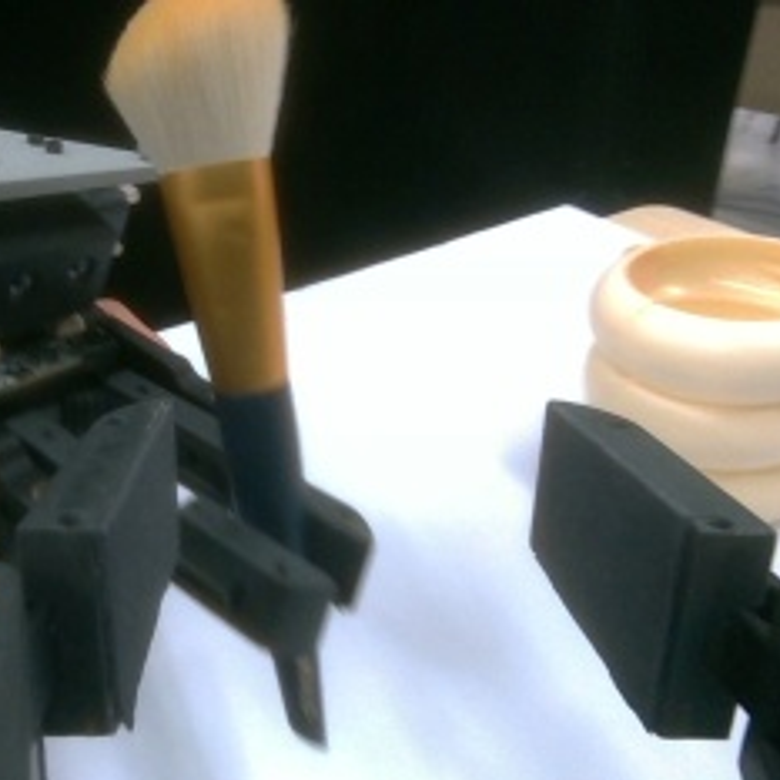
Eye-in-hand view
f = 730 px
- Before I pick it up, is the gold ferrule wider than 0.8 cm? True or false?
- true
- Distance of the gold ferrule at (x=219, y=195) relative to the makeup brush at (x=205, y=132)?
- 1.2 cm
- The gold ferrule — real length?
- 4.6 cm
